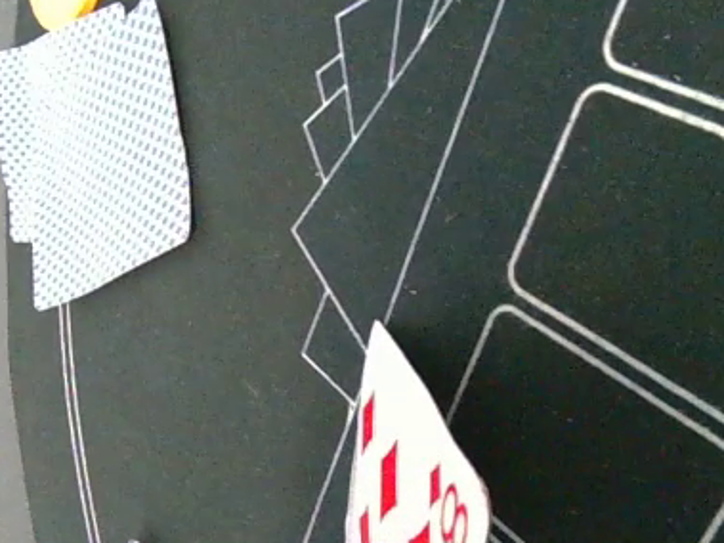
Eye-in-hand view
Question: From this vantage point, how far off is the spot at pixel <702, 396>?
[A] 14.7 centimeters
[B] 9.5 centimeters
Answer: [B] 9.5 centimeters

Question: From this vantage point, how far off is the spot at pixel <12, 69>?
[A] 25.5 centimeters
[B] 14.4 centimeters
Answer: [A] 25.5 centimeters

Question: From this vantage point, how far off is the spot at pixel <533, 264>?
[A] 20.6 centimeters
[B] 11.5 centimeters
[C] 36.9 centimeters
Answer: [B] 11.5 centimeters

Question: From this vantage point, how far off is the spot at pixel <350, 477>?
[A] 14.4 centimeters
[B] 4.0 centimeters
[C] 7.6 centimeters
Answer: [A] 14.4 centimeters

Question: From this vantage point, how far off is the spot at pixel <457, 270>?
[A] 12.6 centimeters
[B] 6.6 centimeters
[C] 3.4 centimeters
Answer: [A] 12.6 centimeters

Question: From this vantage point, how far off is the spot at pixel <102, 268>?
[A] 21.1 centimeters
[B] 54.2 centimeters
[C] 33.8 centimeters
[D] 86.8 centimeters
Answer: [A] 21.1 centimeters

